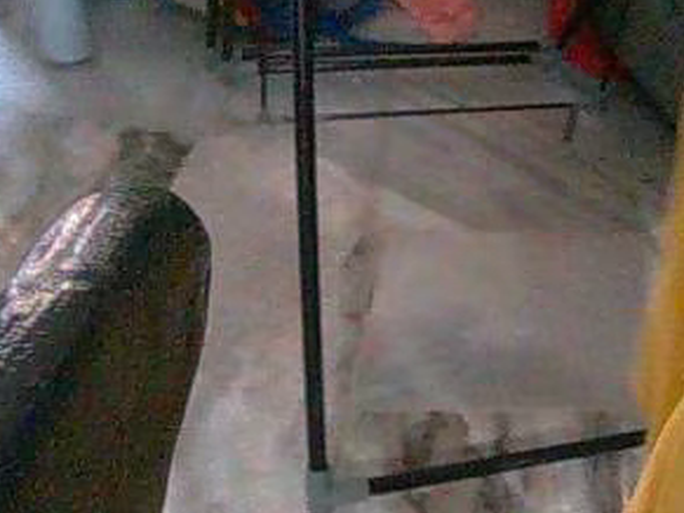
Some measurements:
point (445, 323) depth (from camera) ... 1.005 meters.
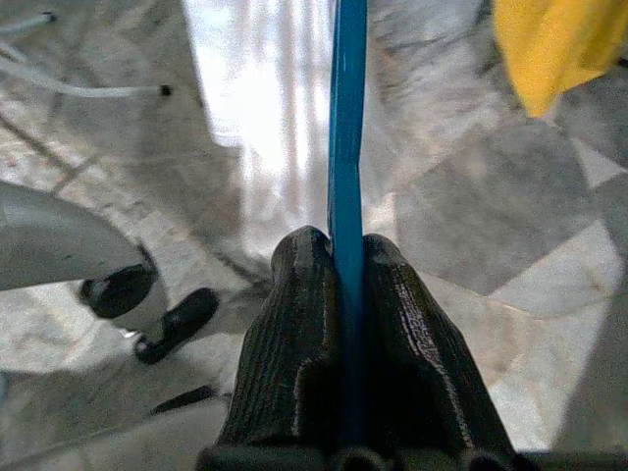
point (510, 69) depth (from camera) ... 0.731 meters.
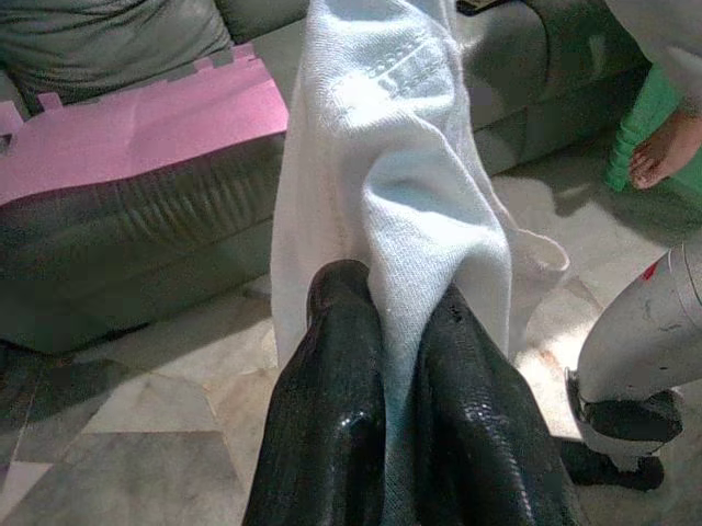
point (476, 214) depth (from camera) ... 0.092 meters.
